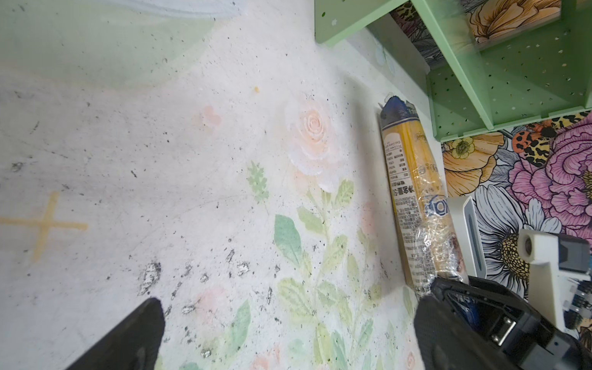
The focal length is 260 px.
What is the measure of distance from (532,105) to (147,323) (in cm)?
75.6

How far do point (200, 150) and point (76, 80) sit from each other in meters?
0.080

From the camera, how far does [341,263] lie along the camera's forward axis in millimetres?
309

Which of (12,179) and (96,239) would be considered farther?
(96,239)

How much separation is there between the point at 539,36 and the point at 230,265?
77.6 cm

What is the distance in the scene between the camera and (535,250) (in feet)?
0.900

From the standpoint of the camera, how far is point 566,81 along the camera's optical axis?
52.3 centimetres

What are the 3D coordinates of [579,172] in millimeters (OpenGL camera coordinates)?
(638, 29, -594)

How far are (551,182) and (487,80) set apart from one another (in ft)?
0.889

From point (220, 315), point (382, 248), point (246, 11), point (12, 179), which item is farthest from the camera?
point (382, 248)

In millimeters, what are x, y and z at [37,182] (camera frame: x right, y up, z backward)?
(-130, 1, -128)

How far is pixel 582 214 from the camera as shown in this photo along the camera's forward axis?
588mm

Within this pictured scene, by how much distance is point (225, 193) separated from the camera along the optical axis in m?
0.206

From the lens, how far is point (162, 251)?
0.168 meters

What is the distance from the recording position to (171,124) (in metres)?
0.180

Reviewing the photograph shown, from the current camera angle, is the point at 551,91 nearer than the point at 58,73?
No

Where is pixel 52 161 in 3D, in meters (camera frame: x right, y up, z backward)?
(-0.127, 0.012, -0.132)

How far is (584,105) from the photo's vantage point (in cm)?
48.7

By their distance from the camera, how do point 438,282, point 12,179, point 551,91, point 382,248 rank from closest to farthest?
point 12,179 < point 438,282 < point 382,248 < point 551,91

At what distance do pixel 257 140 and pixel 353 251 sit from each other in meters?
0.183

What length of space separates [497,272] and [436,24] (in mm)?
646

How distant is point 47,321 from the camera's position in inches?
5.02

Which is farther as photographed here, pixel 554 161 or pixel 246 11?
pixel 554 161
